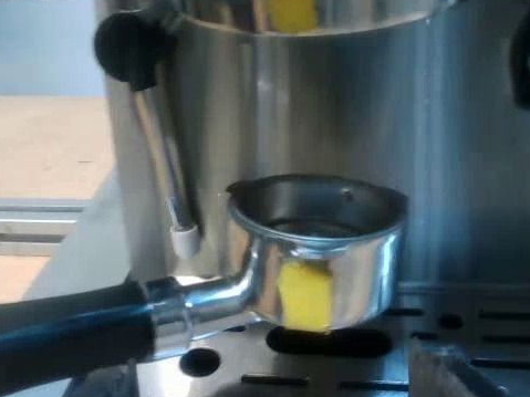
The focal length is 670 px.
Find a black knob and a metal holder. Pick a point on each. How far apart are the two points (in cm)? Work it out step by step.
Black knob: at (126, 46), depth ≈ 27.0 cm
Metal holder: at (320, 259), depth ≈ 22.4 cm
Offset across the image ≈ 11.2 cm
Depth offset = 27.0 - 22.4 = 4.6 cm
Straight-line distance = sqrt(offset across the image^2 + depth offset^2) = sqrt(11.2^2 + 4.6^2) = 12.1 cm
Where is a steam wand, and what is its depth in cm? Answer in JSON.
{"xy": [163, 160], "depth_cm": 30.7}
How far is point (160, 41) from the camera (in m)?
0.274
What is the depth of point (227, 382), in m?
0.287
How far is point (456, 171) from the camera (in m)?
0.296
